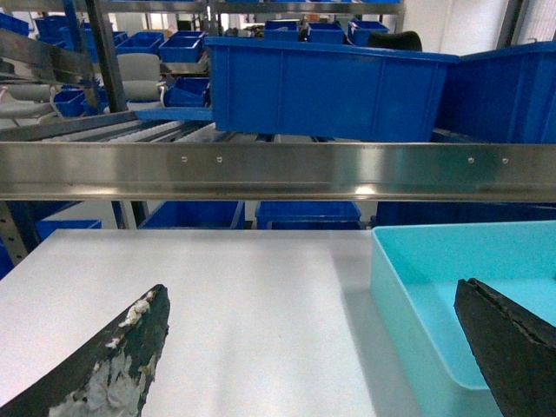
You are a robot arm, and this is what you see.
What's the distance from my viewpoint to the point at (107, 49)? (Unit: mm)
1129 mm
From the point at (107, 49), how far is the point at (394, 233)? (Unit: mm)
1128 mm
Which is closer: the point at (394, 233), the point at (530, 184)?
the point at (394, 233)
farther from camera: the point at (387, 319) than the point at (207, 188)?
no
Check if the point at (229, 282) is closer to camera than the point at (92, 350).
no
